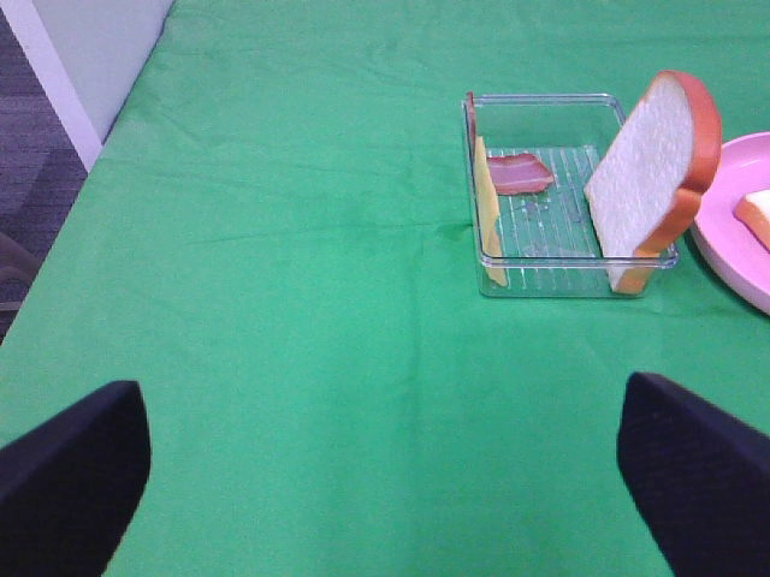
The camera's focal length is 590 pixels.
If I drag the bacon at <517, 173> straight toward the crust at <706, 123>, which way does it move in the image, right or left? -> Right.
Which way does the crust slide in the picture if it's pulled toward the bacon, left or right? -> Left.
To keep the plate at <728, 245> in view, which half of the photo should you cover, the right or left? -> Left.
